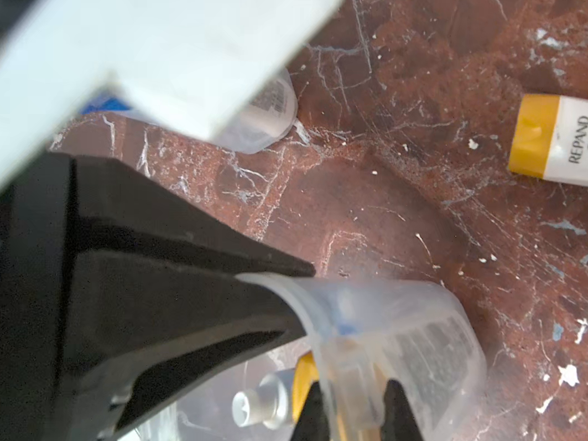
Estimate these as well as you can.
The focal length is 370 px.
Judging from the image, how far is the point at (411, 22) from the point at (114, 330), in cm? 24.5cm
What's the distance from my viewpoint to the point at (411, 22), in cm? 23.7cm
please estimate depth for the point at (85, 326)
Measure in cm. 7.5cm
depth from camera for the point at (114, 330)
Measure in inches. 3.0in
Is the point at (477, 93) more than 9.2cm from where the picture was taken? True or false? true
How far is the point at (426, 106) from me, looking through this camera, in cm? 23.0cm
